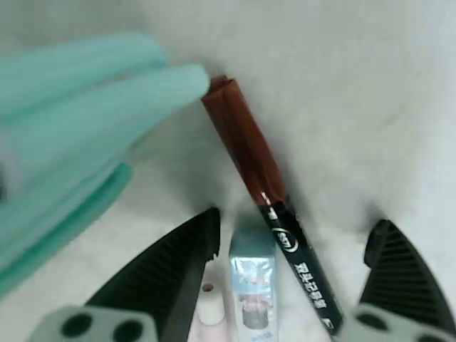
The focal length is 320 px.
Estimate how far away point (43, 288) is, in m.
0.15
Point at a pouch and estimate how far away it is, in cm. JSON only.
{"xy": [79, 107], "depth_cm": 10.5}
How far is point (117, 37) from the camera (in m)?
0.10
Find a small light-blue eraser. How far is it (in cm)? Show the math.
Pixel: (251, 273)
Endpoints: (231, 284), (275, 283)
Span in pixels = √((275 − 231)² + (284 − 283)²) = 44 px
Physical span ≈ 1.8 cm
Depth = focal length × physical span ÷ span in pixels = 320 × 1.8 ÷ 44 = 13.1 cm
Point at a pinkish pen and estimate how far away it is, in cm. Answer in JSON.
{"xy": [210, 307], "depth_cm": 14.6}
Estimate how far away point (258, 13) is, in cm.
9.4
